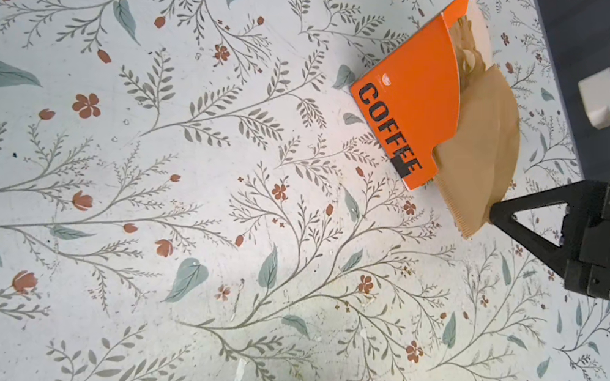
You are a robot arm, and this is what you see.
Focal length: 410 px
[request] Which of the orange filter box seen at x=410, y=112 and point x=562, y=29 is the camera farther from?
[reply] Point x=562, y=29.
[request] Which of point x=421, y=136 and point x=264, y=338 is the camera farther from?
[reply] Point x=421, y=136.
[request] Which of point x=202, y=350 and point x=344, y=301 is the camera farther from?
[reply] Point x=344, y=301.
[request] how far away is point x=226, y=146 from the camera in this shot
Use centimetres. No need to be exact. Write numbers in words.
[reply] Thirty-three centimetres.
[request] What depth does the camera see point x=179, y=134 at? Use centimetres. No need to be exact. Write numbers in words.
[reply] Thirty-one centimetres.
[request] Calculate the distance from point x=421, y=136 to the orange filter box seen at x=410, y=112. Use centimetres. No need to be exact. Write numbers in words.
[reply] Two centimetres.
